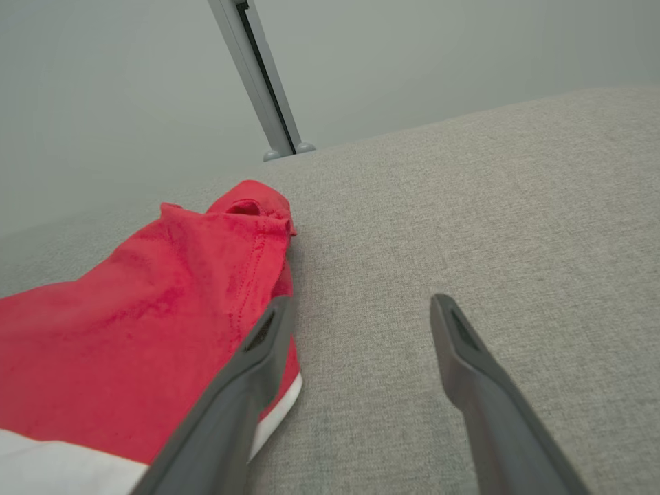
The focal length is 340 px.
Input: Find out if the surface at 542,148 is farther than 10 cm from the camera
Return JSON.
Output: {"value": true}
Input: Can you tell how far the surface at 230,122 is from the camera? (in cm) A rough figure will do. Return JSON.
Output: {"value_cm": 66}
Input: hey which is further back, the surface at 333,51 or the surface at 104,166
Return JSON.
Output: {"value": "surface at 104,166"}
Input: how far is the surface at 208,153 from the surface at 104,166 in real life
(in cm) A rough figure will do. Return JSON.
Output: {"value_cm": 22}
Input: I want the depth gap: how far behind the surface at 448,122 is the surface at 208,153? (in cm) A rough figure will do. Return JSON.
Output: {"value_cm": 36}
Input: Could you work out the distance between the surface at 333,51 and the surface at 542,148? (in cm) A rough figure will do. Return JSON.
Output: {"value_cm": 44}
